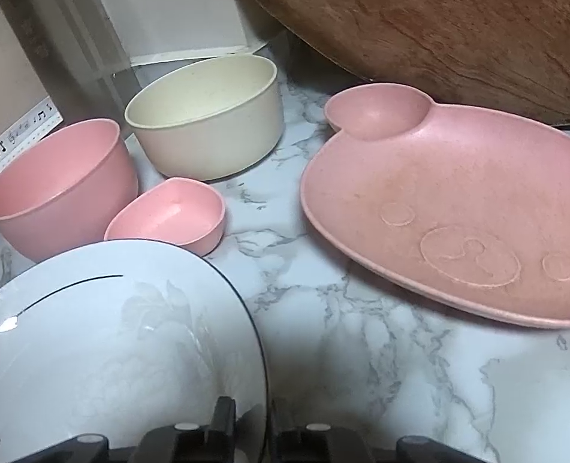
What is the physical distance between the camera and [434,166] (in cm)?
27.0

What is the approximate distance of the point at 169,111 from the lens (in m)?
0.345

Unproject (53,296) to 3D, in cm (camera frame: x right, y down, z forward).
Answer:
(-12.9, 3.3, 22.5)

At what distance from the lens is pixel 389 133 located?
28.7cm

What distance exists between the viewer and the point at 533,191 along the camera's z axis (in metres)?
0.239

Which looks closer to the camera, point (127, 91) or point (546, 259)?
point (546, 259)

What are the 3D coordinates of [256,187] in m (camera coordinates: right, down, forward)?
(-0.018, -0.029, 0.297)

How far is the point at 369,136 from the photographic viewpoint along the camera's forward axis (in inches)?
11.15

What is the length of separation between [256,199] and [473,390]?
0.582ft

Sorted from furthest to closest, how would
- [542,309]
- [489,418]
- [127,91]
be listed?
[127,91] → [542,309] → [489,418]

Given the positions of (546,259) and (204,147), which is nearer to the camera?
(546,259)

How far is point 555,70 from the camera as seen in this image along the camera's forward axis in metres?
0.256

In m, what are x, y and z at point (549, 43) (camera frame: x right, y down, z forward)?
(0.179, -0.134, 0.245)

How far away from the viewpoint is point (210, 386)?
0.168 m

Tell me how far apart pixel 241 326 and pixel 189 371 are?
0.045 metres

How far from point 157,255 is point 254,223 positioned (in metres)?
0.071

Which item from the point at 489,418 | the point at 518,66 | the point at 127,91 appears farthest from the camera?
the point at 127,91

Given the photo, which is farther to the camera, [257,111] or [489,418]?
[257,111]

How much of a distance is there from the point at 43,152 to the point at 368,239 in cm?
25.6

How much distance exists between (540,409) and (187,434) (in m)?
0.148

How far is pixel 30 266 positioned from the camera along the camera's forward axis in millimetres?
292

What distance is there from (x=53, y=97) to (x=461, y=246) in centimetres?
34.0

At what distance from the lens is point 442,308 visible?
201mm
